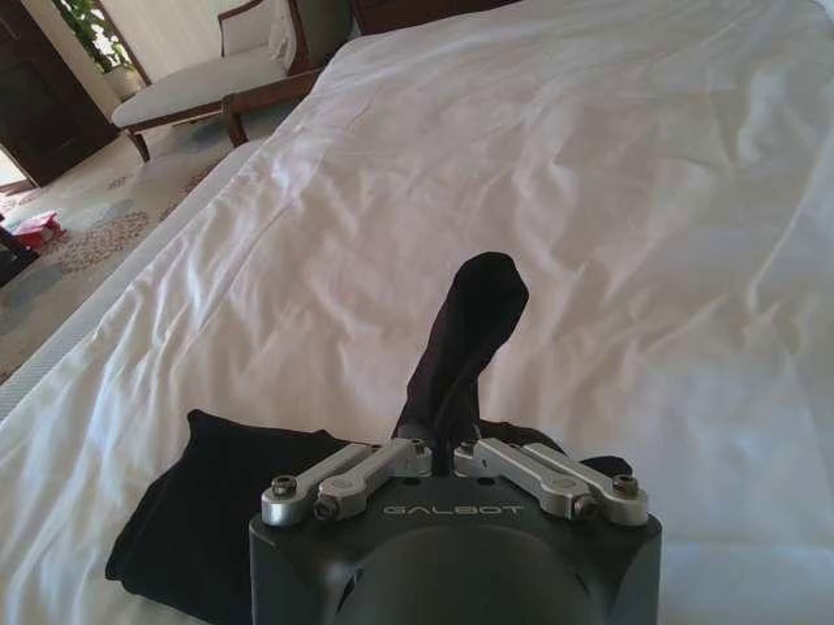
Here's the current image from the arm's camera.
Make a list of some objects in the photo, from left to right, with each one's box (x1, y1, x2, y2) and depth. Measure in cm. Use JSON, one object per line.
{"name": "dark wooden door", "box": [0, 0, 117, 186], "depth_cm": 425.6}
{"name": "patterned rug", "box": [0, 107, 289, 384], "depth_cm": 334.2}
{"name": "red box", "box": [13, 211, 65, 249], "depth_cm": 308.1}
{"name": "green potted plant", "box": [52, 0, 143, 100], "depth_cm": 468.3}
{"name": "white cushion", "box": [112, 46, 287, 128], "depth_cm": 327.5}
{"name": "upholstered chaise lounge", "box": [112, 0, 352, 161], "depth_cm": 342.5}
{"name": "white cushion", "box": [268, 0, 297, 70], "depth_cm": 299.5}

